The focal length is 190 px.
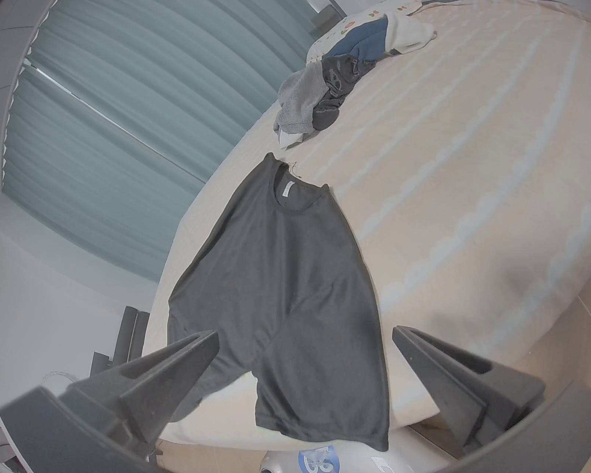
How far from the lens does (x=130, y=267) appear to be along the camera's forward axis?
6.385 ft

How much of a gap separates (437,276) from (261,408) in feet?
0.725

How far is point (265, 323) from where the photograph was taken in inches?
9.18

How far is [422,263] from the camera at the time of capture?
0.142 m

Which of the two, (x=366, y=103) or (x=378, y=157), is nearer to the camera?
(x=378, y=157)

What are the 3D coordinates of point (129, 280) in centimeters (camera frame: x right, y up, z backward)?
(-209.6, -55.4, -193.0)

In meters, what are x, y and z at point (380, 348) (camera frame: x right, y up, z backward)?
(0.068, -0.091, -0.134)

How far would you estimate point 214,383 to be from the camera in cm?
24.8

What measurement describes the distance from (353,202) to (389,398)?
0.207m

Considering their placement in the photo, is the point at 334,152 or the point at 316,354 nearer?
the point at 316,354

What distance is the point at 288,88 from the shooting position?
40.7 cm

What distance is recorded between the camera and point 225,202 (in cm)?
63.7

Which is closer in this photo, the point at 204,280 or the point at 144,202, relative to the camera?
the point at 204,280

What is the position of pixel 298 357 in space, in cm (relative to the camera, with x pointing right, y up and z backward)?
(0.2, -12.3, -17.7)

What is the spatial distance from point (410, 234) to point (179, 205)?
6.466 feet

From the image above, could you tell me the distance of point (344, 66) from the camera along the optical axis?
1.251 ft

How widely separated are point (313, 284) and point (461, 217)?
162mm

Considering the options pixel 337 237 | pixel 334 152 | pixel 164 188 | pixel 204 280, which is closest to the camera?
pixel 337 237

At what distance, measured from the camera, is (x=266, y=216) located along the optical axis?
349mm

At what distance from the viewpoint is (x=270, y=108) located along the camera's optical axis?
42.05 inches

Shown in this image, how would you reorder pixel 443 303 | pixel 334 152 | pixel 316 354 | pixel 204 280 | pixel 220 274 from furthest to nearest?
pixel 204 280 > pixel 220 274 > pixel 334 152 > pixel 316 354 > pixel 443 303

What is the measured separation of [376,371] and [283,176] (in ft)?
1.151

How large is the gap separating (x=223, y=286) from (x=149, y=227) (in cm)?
194.7
